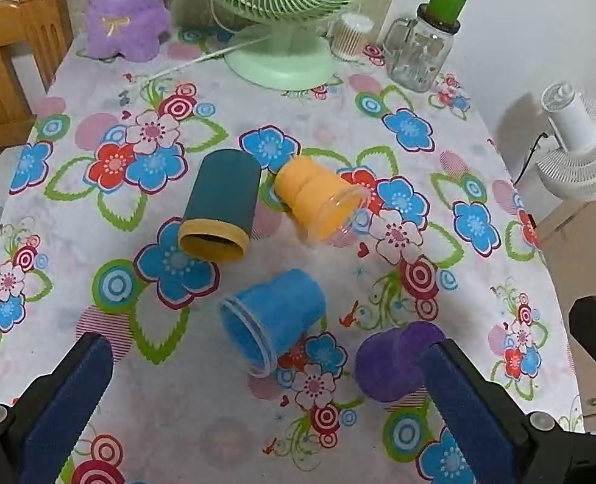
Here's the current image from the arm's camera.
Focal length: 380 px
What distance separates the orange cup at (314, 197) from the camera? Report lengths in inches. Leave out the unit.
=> 14.0
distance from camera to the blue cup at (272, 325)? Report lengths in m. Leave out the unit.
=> 0.281
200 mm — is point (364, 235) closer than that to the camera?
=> no
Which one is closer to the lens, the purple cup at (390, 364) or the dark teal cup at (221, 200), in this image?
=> purple cup
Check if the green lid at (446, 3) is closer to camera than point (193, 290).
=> no
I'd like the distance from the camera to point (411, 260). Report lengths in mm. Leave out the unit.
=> 417
